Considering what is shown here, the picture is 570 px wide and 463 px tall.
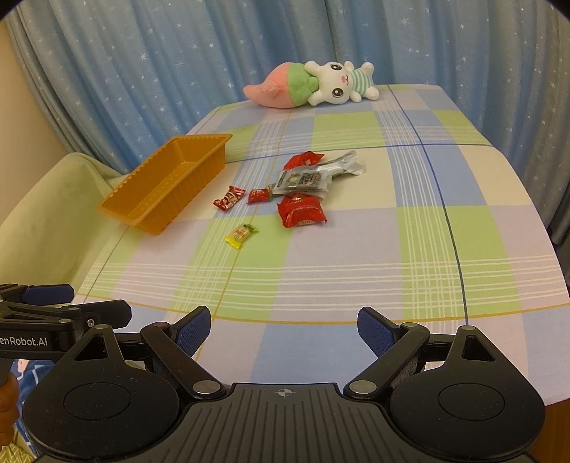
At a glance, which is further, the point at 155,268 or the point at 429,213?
the point at 155,268

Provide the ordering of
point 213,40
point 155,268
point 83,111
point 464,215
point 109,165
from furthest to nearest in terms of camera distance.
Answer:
point 109,165, point 83,111, point 213,40, point 155,268, point 464,215

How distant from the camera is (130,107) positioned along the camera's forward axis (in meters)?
1.00

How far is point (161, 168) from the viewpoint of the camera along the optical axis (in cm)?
58.6

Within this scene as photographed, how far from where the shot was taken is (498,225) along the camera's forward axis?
0.925 ft

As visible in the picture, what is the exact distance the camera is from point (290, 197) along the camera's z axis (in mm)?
410

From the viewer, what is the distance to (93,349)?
6.7 cm

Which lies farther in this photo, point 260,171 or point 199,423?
point 260,171

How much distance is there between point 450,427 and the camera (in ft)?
0.12

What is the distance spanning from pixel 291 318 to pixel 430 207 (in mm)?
248

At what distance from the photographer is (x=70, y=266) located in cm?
100.8

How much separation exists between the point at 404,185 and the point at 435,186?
0.167 feet

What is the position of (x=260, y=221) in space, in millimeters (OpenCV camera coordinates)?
(-37, -39, 408)

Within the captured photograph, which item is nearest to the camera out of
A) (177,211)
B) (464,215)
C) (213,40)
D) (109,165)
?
(464,215)

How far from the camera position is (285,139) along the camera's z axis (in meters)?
0.56

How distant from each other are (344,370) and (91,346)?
228 millimetres

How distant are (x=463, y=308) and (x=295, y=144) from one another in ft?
1.46

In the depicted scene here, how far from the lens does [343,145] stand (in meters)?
0.49

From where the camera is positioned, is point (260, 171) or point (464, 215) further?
point (260, 171)

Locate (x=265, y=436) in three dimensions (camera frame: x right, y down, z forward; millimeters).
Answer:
(-4, 37, 42)

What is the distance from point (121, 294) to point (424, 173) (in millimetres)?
545

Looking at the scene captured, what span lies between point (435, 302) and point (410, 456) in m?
0.26

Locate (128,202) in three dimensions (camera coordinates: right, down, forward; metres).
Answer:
(-0.358, -0.102, 0.533)
